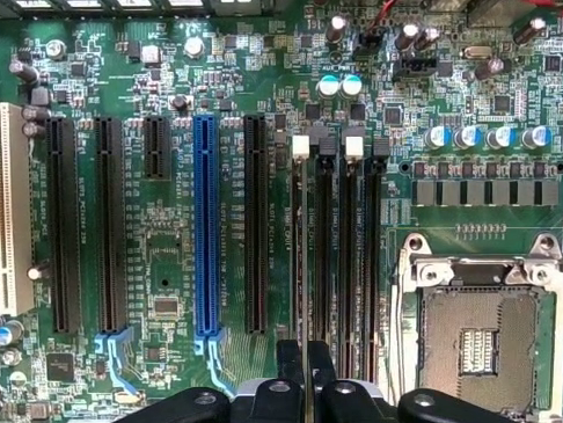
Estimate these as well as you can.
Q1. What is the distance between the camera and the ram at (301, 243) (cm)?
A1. 18.9cm

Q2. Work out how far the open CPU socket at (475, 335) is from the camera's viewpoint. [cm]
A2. 19.7cm

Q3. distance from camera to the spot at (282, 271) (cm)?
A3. 19.5cm

